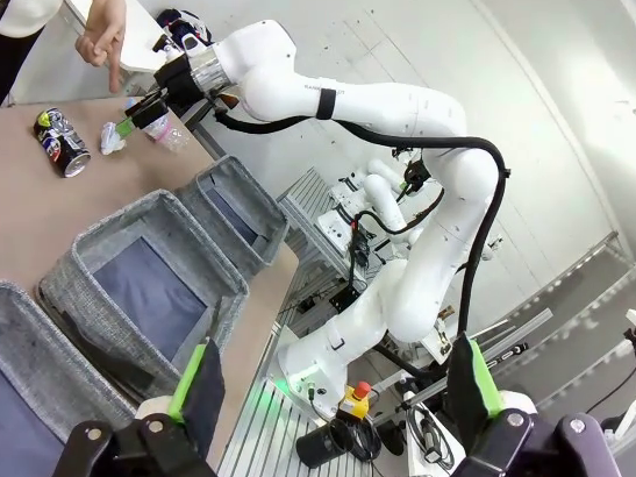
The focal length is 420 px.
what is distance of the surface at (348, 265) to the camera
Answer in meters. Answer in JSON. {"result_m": 2.06}
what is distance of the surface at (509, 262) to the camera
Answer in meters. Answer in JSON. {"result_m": 3.66}
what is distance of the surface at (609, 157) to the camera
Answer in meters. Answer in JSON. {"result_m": 2.63}
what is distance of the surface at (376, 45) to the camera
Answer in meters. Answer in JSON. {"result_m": 3.25}
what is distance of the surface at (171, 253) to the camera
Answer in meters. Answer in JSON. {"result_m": 0.66}
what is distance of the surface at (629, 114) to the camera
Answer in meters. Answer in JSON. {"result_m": 1.96}
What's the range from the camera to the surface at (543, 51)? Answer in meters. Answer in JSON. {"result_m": 2.55}
